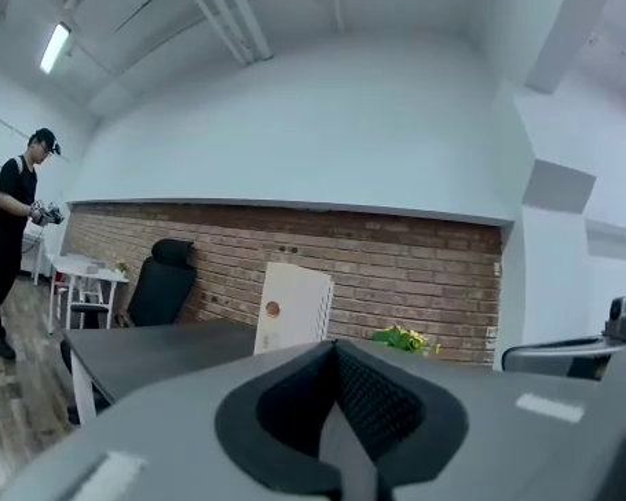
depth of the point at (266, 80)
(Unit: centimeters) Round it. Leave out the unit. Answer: 135
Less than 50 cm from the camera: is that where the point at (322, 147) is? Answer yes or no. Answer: no
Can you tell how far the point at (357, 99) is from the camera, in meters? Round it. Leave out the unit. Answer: 1.07
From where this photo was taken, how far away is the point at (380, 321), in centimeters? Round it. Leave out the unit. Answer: 92
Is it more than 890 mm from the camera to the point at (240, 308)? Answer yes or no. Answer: yes
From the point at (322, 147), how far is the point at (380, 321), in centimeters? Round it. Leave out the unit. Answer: 95
